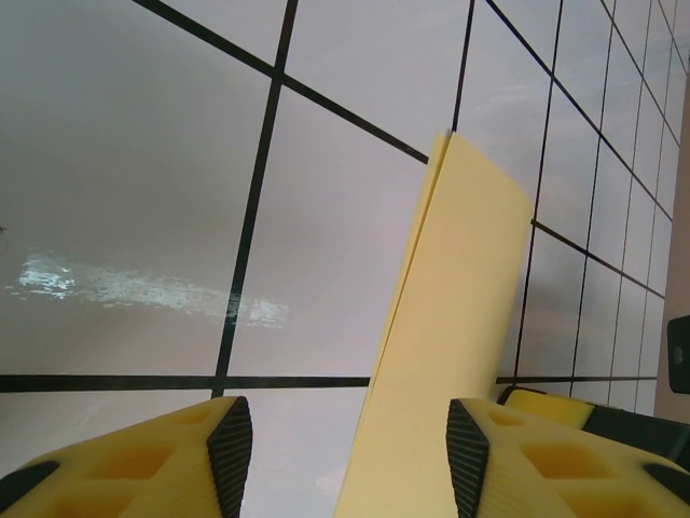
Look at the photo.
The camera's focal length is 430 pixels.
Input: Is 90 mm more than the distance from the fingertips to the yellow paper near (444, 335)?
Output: No
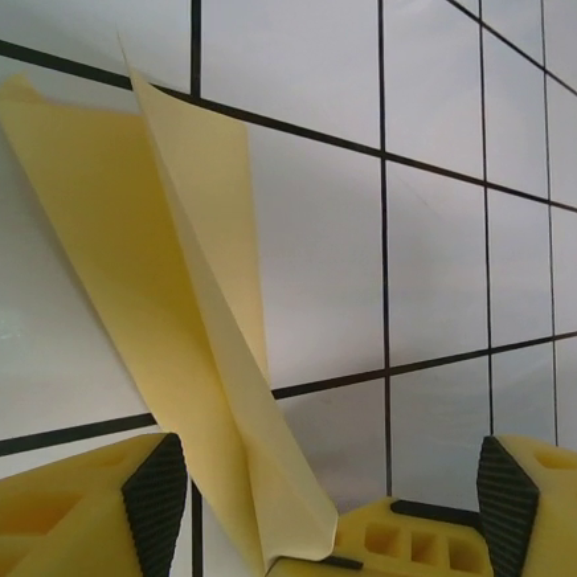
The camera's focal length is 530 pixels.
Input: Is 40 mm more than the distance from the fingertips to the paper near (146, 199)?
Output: No
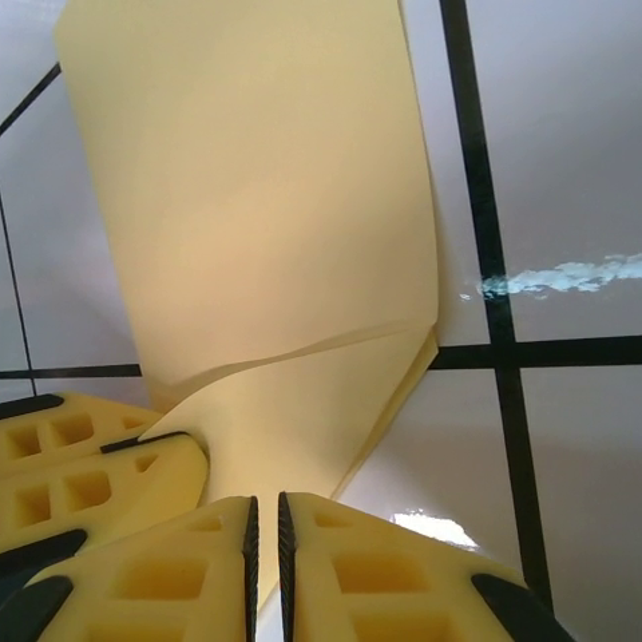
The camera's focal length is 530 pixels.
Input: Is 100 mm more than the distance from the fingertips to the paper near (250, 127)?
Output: Yes
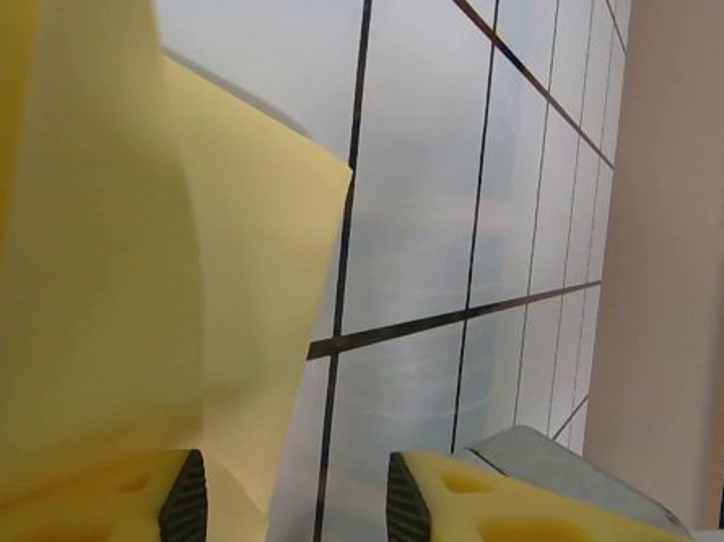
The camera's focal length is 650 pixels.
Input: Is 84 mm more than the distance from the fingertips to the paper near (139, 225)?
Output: Yes
